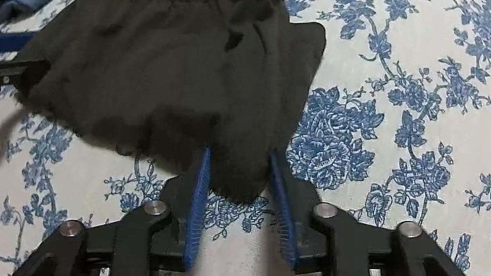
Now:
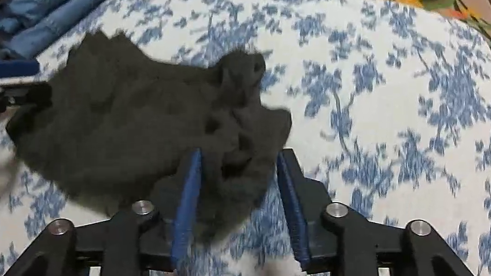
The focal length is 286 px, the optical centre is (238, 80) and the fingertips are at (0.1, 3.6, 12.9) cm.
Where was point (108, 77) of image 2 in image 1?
[119, 5]
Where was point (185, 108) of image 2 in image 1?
[203, 26]
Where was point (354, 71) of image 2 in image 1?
[386, 0]
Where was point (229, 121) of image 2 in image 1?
[251, 35]
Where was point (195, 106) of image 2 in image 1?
[213, 23]
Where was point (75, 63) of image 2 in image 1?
out of view
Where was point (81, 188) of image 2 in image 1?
[89, 121]
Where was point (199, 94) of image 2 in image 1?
[217, 9]
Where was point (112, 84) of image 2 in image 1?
[127, 11]
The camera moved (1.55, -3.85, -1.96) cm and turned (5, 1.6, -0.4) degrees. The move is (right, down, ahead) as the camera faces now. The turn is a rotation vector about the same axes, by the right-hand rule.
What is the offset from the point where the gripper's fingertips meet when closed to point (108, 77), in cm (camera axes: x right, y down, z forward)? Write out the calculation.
Match in image 1: (119, 5)
Lens distortion: too large to triangulate
Estimated depth ≈ 22.3 cm
Right of the camera ≈ -10.9 cm
Down from the camera ≈ -0.3 cm
Offset = (right, down, depth) - fingertips = (-10.9, -0.3, 22.3) - (0.1, 3.6, 12.9) = (-11.0, -3.9, 9.4) cm
Between the fingers? no
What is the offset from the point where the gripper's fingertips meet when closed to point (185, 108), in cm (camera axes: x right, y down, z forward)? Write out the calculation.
Match in image 1: (203, 26)
Lens distortion: small
With the camera's turn undone = (203, 26) rotated by (-5, -1.6, 0.4) degrees = (196, 51)
Disparity in y = 51 - 108 = -57 px
Pixels from centre = 51 - 80 = -29 px
Depth = (focal length × move down - pixels from centre × move ahead) / disparity = (286 × (-3.85) - (-29) × (-1.96)) / (-57) = (-1101.1 - 56.84) / (-57) = -1157.94 / (-57) = 20.3 cm
Right of the camera = (x - centre x) × depth / focal length = (185 - 238) × 20.3 / 286 = -3.8 cm
Down from the camera = (y - centre y) × depth / focal length = (108 - 80) × 20.3 / 286 = 2.0 cm
Offset = (right, down, depth) - fingertips = (-3.8, 2.0, 20.3) - (0.1, 3.6, 12.9) = (-3.9, -1.6, 7.4) cm
Between the fingers? no
